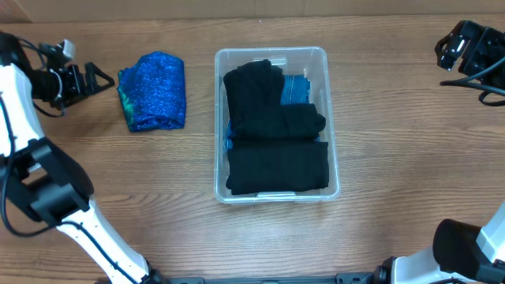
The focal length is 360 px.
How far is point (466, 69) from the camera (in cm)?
49.1
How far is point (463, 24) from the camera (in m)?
0.493
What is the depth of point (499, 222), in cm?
40.9
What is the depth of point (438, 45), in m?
0.565
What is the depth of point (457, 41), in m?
0.499
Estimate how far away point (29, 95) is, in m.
0.599
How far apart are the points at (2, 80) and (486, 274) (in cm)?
71.7
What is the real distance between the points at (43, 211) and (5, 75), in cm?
22.8
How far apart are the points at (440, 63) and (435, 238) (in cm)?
24.9
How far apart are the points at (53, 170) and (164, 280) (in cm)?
33.7
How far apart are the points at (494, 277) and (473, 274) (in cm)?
2.1
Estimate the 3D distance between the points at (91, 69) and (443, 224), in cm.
70.8
